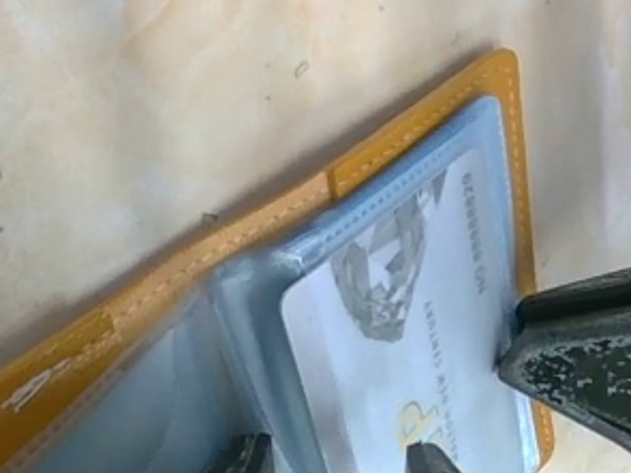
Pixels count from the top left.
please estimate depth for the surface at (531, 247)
Looks like 8.0 inches.
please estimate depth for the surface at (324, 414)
Looks like 5.9 inches.
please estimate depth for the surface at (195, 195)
Looks like 5.4 inches.
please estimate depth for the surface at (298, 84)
Looks like 5.8 inches.
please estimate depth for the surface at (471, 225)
Looks like 6.8 inches.
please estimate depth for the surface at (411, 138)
Looks like 6.6 inches.
